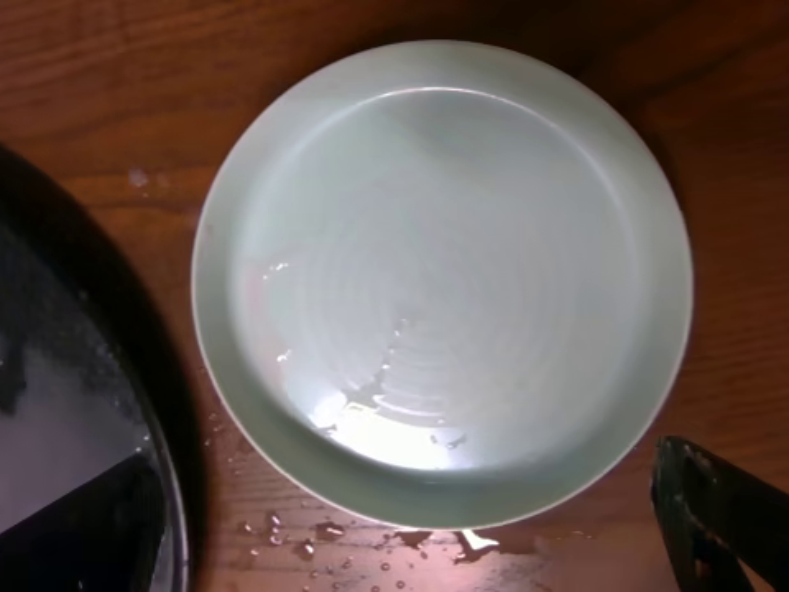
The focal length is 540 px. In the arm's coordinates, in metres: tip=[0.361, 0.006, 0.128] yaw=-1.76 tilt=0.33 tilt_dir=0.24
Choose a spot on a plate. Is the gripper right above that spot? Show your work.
Plate: at (442, 293)
Where the gripper would land: (439, 335)
Gap right in the image ≈ 0.002 m
Gap up in the image ≈ 0.018 m
Image right, in the arm's axes = (cos(yaw), sin(yaw)) = (cos(-1.76), sin(-1.76)) = (-0.188, -0.982)
Image up, in the arm's axes = (-sin(yaw), cos(yaw)) = (0.982, -0.188)
Move = gap right * image right + gap up * image up = 0.002 * (-0.188, -0.982) + 0.018 * (0.982, -0.188) = (0.017, -0.005) m
Target = tip + move = (0.361, 0.006) + (0.017, -0.005) = (0.378, 0.001) m
Length of the move = sqrt(0.017^2 + (-0.005)^2) = 0.018 m
Lined up (within 0.02 m)? 0.018 < 0.02, so yes
